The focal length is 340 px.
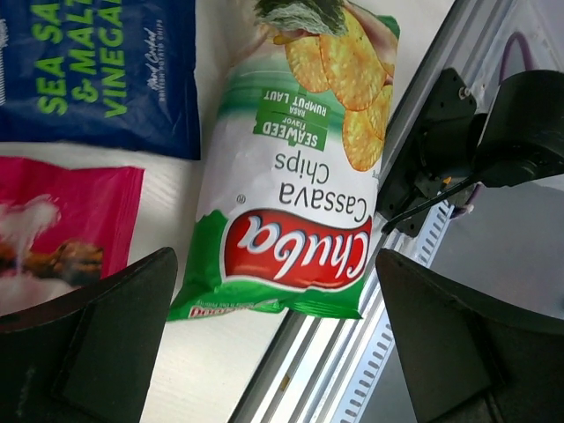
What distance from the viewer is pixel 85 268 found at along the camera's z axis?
20.4 cm

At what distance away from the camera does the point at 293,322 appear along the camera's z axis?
32.5cm

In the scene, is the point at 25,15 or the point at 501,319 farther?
the point at 25,15

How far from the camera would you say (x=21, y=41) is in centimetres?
18.7

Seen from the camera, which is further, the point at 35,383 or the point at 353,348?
the point at 353,348

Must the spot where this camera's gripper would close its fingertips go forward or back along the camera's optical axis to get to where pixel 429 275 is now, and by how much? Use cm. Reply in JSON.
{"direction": "back", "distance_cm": 3.8}

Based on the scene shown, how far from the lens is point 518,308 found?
8.5cm

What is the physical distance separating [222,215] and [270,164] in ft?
0.14

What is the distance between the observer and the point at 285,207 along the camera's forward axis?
0.22 meters

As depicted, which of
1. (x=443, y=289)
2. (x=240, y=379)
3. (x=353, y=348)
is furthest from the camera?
(x=353, y=348)

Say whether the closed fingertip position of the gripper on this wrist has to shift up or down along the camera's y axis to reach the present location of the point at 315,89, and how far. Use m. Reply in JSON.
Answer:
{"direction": "up", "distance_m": 0.099}

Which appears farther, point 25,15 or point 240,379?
point 240,379

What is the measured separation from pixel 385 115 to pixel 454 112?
0.628 feet

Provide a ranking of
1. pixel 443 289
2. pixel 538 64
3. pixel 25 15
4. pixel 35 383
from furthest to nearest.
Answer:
pixel 538 64 > pixel 25 15 > pixel 443 289 > pixel 35 383

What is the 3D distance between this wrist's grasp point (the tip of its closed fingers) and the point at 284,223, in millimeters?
74

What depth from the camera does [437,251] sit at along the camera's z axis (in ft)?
1.37

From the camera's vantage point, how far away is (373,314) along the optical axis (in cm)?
37.0

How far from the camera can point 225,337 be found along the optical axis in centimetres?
28.8

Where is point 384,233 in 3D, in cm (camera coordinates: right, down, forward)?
(10.9, 2.1, 37.1)

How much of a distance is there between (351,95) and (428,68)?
22.2 centimetres

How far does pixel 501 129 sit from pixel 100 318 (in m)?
0.31

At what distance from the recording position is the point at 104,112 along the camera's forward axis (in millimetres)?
211

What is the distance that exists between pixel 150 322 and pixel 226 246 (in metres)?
0.10

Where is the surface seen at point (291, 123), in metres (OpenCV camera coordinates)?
(0.005, -0.057, 0.214)

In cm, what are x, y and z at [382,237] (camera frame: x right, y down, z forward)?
(10.8, 2.5, 37.2)

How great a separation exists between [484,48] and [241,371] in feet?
1.59

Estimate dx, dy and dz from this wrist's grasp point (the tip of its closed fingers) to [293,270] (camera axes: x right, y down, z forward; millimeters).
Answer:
(9, 19, 84)
